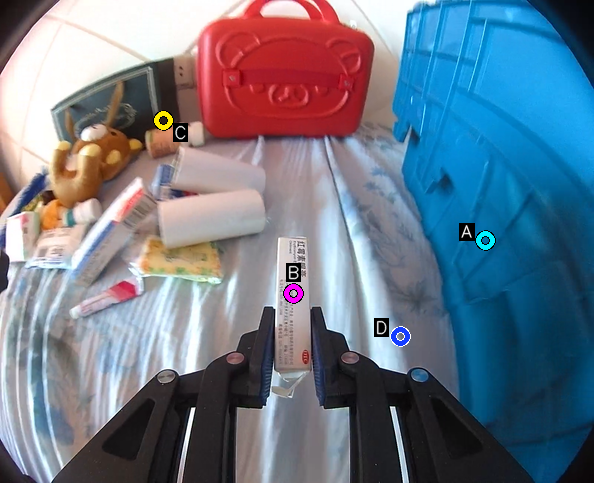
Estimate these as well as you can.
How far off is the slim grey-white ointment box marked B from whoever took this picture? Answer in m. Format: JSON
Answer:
{"result_m": 0.109}
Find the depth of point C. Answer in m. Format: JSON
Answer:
{"result_m": 0.330}
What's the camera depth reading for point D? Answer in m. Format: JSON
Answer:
{"result_m": 0.172}
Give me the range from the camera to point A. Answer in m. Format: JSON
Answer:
{"result_m": 0.100}
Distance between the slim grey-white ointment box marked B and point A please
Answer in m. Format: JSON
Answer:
{"result_m": 0.118}
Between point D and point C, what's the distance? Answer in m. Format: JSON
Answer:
{"result_m": 0.492}
